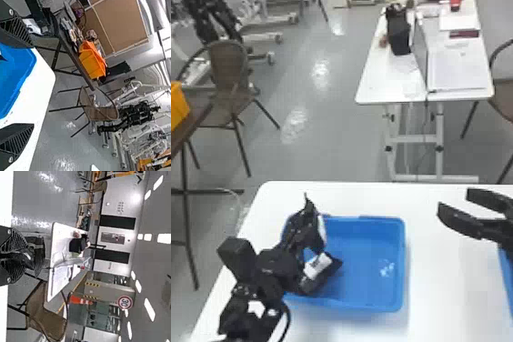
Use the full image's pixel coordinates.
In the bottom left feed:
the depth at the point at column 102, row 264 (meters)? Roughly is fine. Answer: Around 9.57m
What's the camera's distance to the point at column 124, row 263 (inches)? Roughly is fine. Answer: Around 372in
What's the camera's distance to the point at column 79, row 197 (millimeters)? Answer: Around 4467mm
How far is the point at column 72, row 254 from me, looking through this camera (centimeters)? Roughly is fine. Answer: Around 166cm
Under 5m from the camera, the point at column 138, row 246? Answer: No
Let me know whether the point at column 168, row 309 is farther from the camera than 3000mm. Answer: Yes
